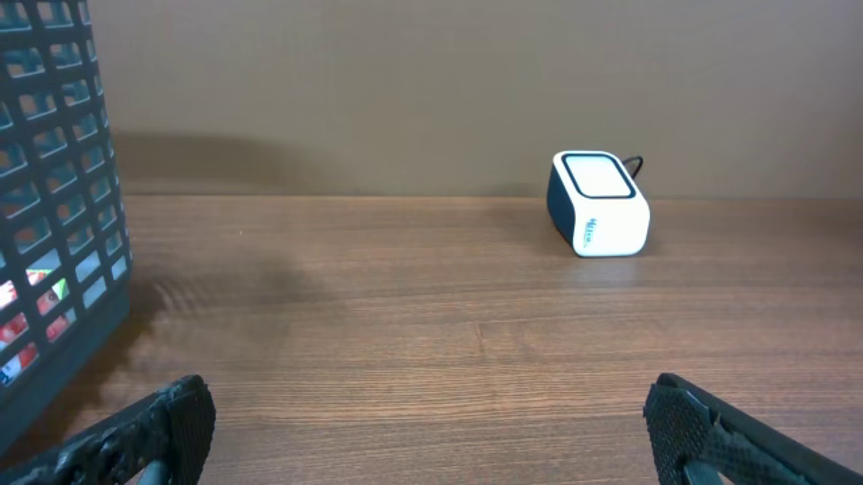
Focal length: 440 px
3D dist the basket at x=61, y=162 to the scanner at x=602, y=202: 47 centimeters
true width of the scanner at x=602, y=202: 12 centimeters
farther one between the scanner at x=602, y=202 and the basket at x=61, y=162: the scanner
